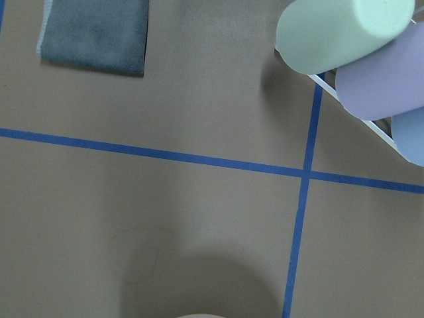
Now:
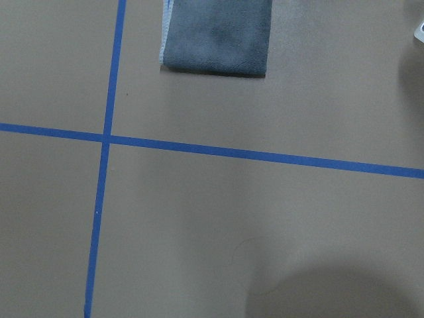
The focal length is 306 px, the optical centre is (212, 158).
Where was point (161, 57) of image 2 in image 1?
[38, 51]
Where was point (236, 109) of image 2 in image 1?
[115, 106]
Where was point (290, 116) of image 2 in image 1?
[165, 114]
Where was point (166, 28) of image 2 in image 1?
[45, 22]
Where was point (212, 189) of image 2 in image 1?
[90, 182]
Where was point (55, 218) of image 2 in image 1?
out of view
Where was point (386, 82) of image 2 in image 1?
[250, 88]
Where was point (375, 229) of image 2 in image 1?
[238, 219]
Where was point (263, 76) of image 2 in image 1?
[141, 76]
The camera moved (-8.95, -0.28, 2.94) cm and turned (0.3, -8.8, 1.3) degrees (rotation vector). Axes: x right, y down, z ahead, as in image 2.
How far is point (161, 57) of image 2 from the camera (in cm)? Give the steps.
In image 1: (38, 51)
Lens distortion: small
With the camera's turn undone = (38, 51) rotated by (-0.3, 8.8, -1.3) degrees = (94, 63)
Parallax in x = 94 − 161 = -67 px
Pixels from centre = 94 − 212 = -118 px
Depth = (focal length × move right − pixels from centre × move ahead) ÷ parallax = (306 × (-8.95) − (-118) × 2.94) ÷ (-67) = (-2738.7 − (-346.92)) ÷ (-67) = -2391.78 ÷ (-67) = 35.7 cm
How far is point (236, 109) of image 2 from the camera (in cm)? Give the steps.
In image 1: (115, 106)
Lens distortion: small
With the camera's turn undone = (115, 106) rotated by (-0.3, 8.8, -1.3) degrees = (164, 111)
Parallax in x = 164 − 236 = -72 px
Pixels from centre = 164 − 212 = -48 px
Depth = (focal length × move right − pixels from centre × move ahead) ÷ parallax = (306 × (-8.95) − (-48) × 2.94) ÷ (-72) = (-2738.7 − (-141.12)) ÷ (-72) = -2597.58 ÷ (-72) = 36.1 cm
